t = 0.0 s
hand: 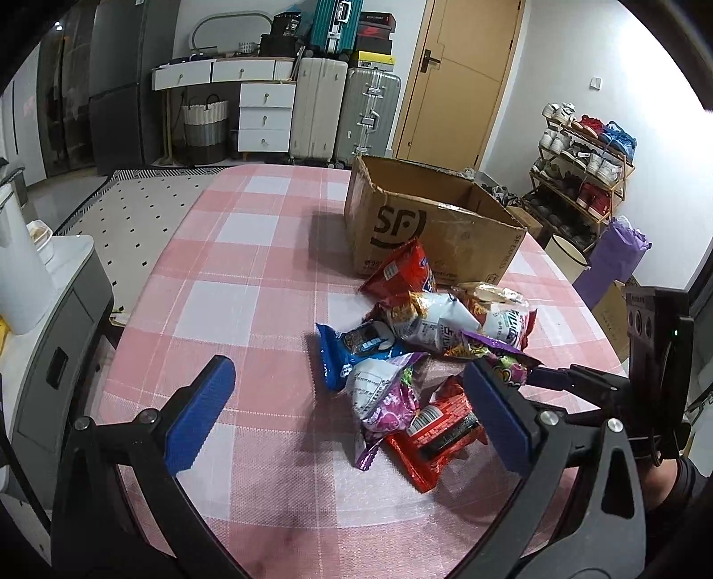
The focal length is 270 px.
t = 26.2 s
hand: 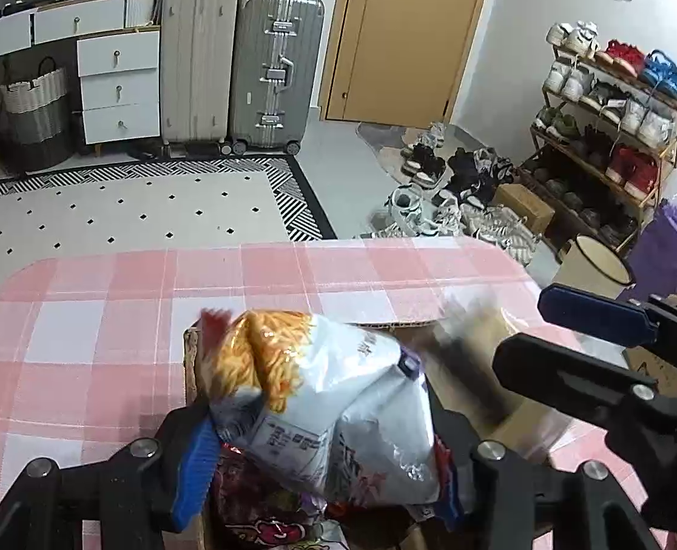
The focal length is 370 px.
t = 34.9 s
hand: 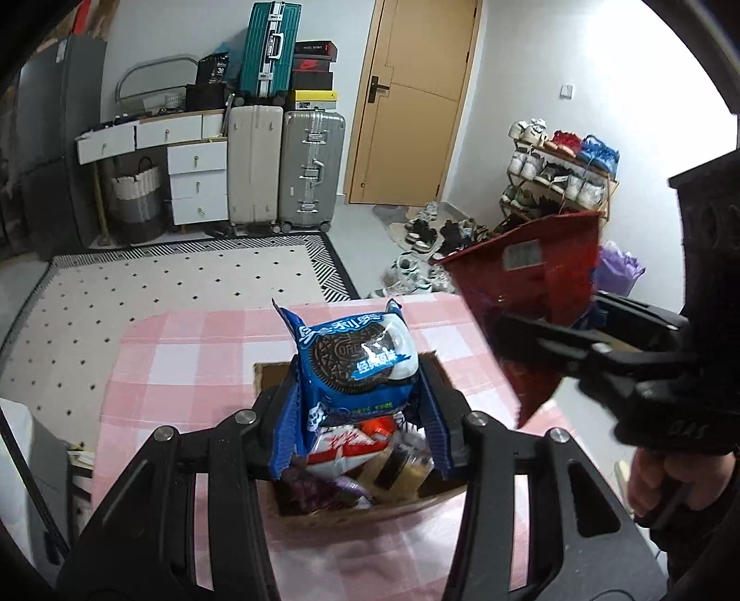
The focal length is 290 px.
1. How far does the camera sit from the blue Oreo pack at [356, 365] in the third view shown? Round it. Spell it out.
Eleven centimetres.
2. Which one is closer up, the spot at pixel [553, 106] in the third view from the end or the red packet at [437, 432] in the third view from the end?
The red packet at [437, 432] in the third view from the end.
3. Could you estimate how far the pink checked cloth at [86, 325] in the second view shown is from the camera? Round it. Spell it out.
Thirty-two centimetres.
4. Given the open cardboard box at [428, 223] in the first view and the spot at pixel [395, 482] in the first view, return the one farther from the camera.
The open cardboard box at [428, 223] in the first view.
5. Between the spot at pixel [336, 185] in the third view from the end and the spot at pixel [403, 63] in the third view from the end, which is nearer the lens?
The spot at pixel [336, 185] in the third view from the end.
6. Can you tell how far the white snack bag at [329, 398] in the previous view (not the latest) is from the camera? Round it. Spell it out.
Nine centimetres.
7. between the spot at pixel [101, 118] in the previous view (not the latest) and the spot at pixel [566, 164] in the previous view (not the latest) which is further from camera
The spot at pixel [566, 164] in the previous view (not the latest).
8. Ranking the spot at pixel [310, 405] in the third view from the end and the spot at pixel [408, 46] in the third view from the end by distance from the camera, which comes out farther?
The spot at pixel [408, 46] in the third view from the end.
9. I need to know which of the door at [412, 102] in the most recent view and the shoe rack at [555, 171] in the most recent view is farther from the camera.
The door.
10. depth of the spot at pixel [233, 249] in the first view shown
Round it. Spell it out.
Thirty-four centimetres.
